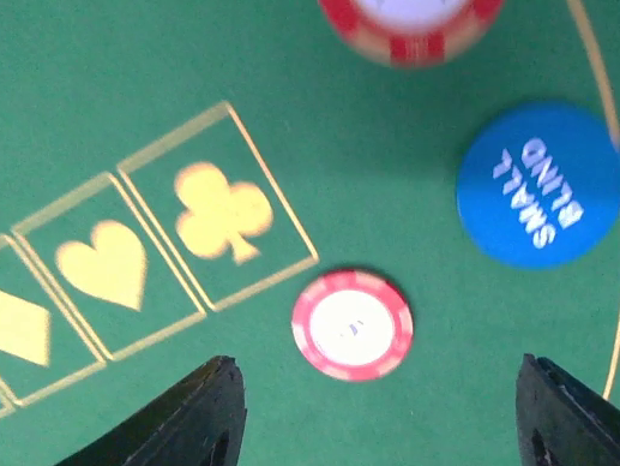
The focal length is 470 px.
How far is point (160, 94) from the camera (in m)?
0.140
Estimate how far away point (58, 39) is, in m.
0.137
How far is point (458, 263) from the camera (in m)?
0.149
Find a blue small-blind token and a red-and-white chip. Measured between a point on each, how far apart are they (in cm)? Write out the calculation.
Blue small-blind token: pixel (541, 179), depth ≈ 13.5 cm
Red-and-white chip: pixel (353, 321), depth ≈ 15.5 cm
Difference across the image ≈ 7.1 cm
Depth difference = 15.5 - 13.5 = 2.0 cm
Distance = sqrt(difference across the image^2 + depth difference^2) = sqrt(7.1^2 + 2.0^2) = 7.4 cm
